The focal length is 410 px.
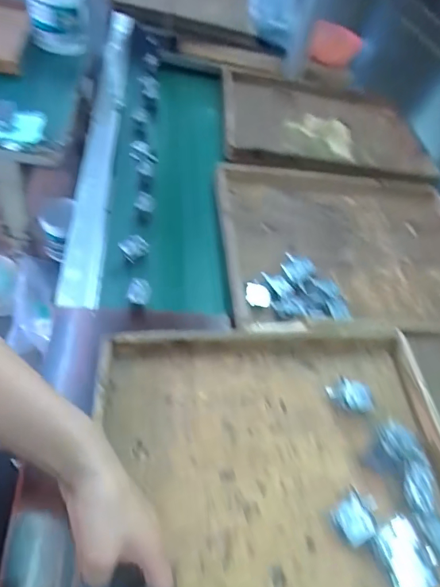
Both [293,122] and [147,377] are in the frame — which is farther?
[293,122]

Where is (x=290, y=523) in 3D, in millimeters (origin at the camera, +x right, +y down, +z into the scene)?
(74, 241, 432)

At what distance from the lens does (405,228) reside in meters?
0.760

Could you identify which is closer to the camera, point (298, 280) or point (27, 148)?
point (298, 280)

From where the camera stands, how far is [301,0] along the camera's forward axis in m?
0.975

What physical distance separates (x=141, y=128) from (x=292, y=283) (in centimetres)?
48.7

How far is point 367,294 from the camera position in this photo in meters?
0.689

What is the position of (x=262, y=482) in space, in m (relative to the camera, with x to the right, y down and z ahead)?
(0.046, 0.208, 0.454)

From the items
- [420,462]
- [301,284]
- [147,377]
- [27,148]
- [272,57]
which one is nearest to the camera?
[420,462]

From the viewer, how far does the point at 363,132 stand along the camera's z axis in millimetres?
1073

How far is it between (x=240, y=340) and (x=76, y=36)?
827mm

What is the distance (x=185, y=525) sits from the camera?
42.5 cm

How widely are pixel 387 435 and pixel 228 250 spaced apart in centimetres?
34.5

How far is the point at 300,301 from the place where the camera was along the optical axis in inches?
24.32

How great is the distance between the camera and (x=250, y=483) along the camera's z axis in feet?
1.481

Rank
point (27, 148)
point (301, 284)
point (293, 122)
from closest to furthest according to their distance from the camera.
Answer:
point (301, 284)
point (27, 148)
point (293, 122)

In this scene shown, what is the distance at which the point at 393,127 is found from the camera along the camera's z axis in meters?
1.056

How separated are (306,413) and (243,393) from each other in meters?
0.081

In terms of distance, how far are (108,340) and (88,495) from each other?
228 mm

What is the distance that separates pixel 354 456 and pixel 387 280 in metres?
0.337

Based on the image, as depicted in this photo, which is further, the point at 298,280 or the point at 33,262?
the point at 33,262

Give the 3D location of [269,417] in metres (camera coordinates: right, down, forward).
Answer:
(0.059, 0.151, 0.499)

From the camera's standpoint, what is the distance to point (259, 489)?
0.449 m
